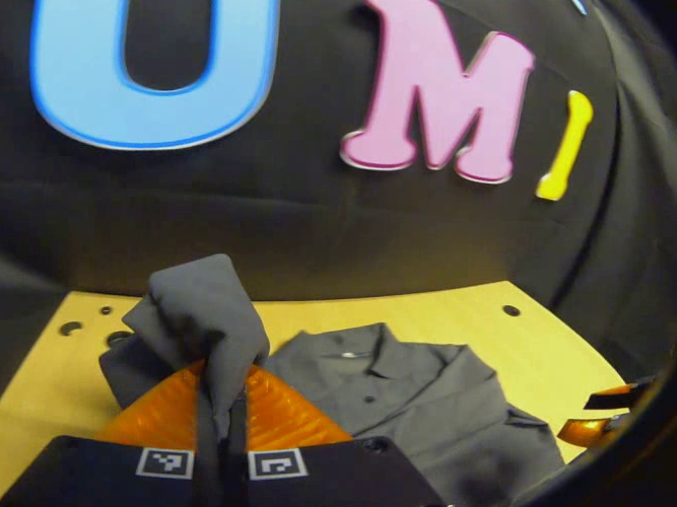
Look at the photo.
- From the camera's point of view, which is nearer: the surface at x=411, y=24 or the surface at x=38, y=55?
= surface at x=38, y=55
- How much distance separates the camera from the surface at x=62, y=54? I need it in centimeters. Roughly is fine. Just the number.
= 19
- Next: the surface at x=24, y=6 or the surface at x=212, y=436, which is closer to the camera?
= surface at x=212, y=436
